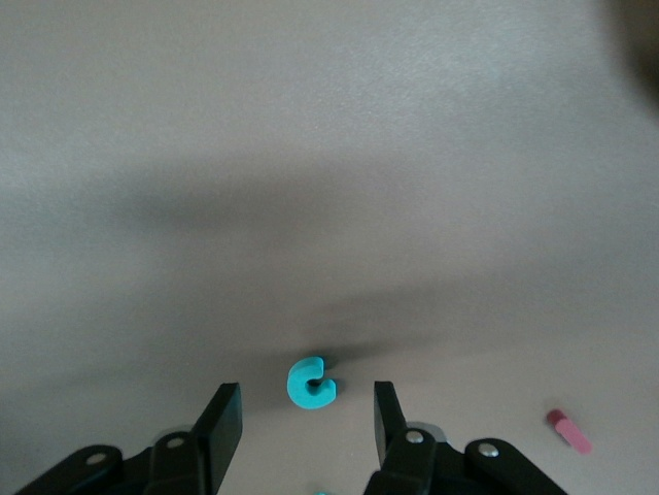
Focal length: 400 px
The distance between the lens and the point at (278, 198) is 0.179 metres.
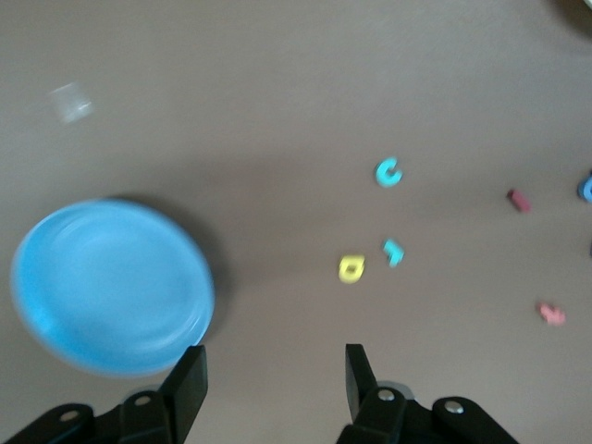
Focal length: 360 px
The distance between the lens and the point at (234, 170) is 0.354 metres.
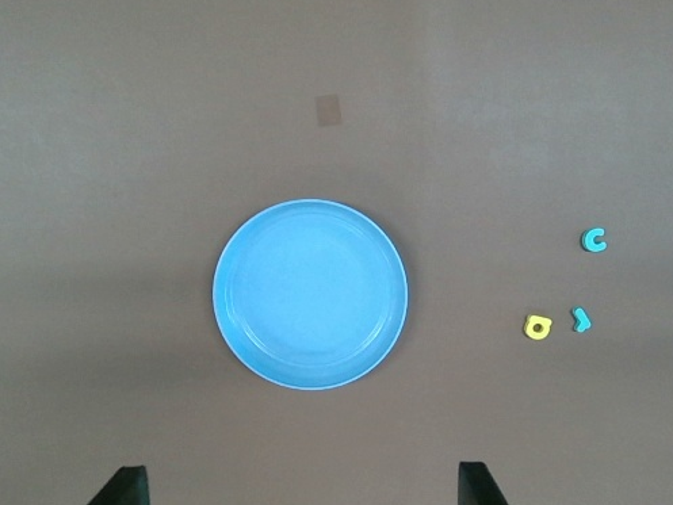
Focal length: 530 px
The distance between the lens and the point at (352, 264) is 0.545 metres.
